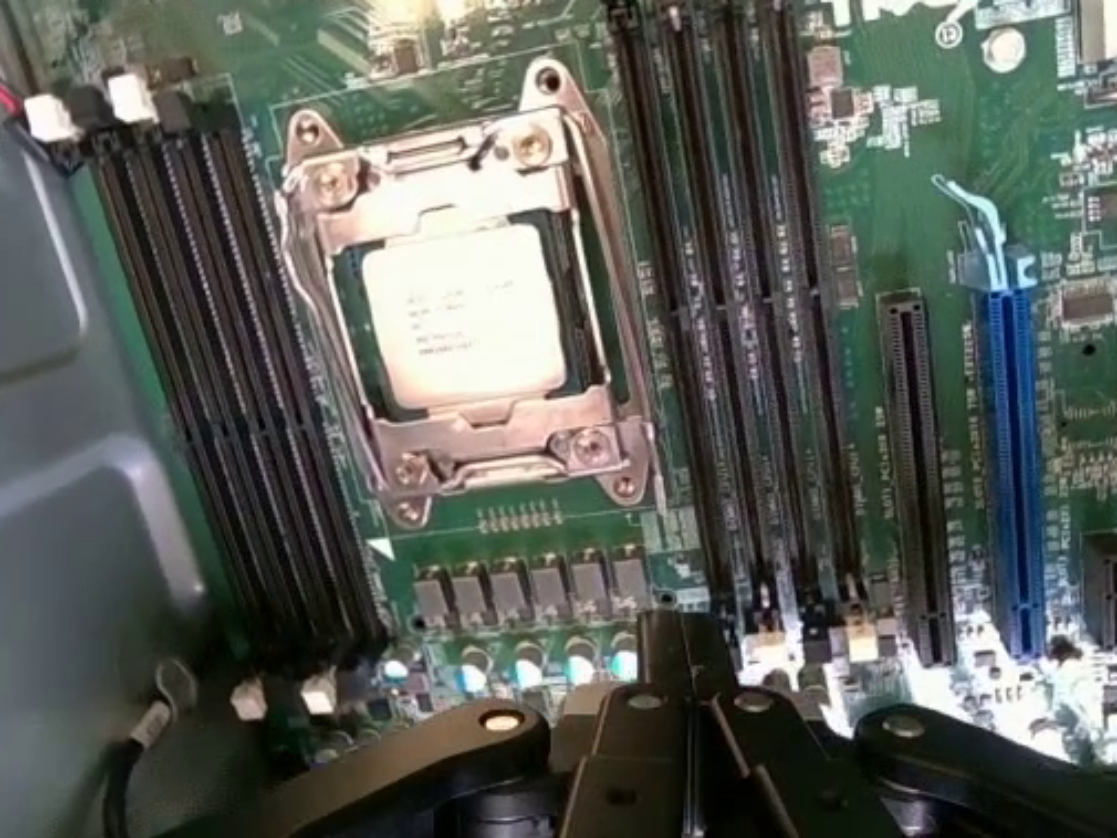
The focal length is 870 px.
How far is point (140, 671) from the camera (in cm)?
21.5
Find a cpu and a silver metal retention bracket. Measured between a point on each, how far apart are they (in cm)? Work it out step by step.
Cpu: pixel (461, 315), depth ≈ 19.5 cm
Silver metal retention bracket: pixel (326, 217), depth ≈ 19.4 cm
Offset in the image plane ≈ 3.7 cm
Depth offset = 19.5 - 19.4 = 0.1 cm
Distance = √(offset in the image plane² + depth offset²) = √(3.7² + 0.1²) = 3.7 cm
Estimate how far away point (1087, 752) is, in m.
0.219
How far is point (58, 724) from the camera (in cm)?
18.8
